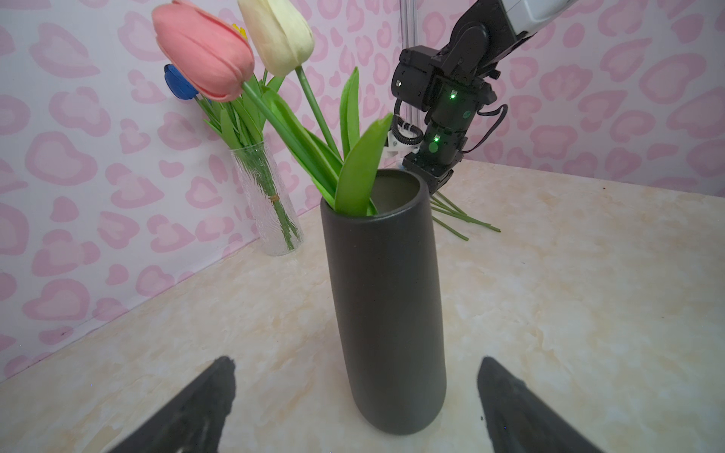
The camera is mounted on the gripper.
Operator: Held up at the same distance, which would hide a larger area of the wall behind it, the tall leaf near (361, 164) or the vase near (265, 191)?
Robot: The vase.
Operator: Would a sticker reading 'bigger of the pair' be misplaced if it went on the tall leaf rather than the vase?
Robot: Yes.
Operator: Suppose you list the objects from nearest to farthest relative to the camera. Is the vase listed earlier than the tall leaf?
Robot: No.
